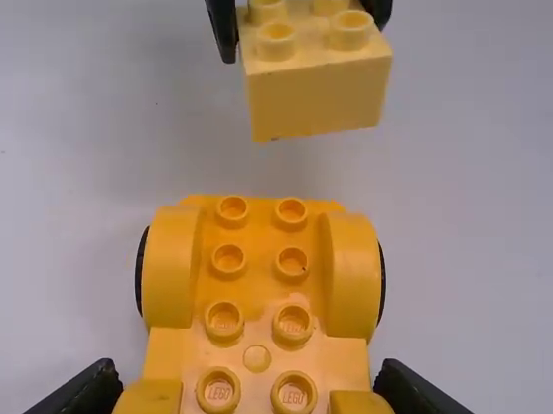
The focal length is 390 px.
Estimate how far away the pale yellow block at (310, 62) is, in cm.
8.2
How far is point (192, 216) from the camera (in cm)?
9.8
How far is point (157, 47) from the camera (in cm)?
19.2
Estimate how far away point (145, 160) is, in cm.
14.9
